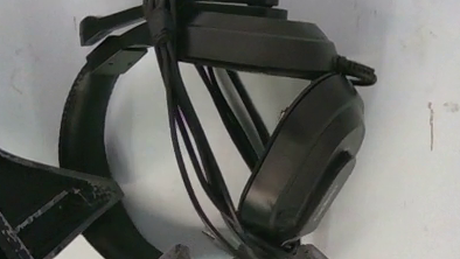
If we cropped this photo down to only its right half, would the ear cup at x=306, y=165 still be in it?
yes
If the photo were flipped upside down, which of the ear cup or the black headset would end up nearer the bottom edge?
the black headset
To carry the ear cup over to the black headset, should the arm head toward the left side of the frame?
yes
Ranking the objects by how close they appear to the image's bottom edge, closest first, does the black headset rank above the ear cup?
no
